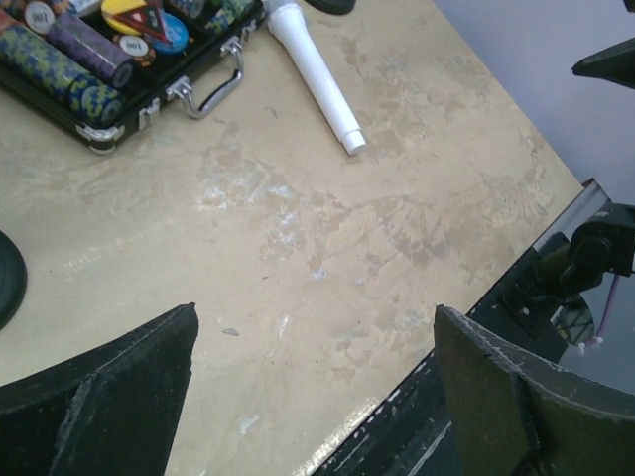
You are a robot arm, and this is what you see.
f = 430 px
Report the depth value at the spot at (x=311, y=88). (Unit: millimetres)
542 mm.
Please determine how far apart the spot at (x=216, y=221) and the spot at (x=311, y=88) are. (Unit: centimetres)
22.6 cm.
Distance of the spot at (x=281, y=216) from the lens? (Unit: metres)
0.462 m.
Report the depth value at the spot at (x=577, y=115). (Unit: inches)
28.4 in.
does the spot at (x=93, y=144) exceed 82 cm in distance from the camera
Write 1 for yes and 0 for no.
0
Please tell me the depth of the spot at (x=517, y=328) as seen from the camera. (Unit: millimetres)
523 mm.
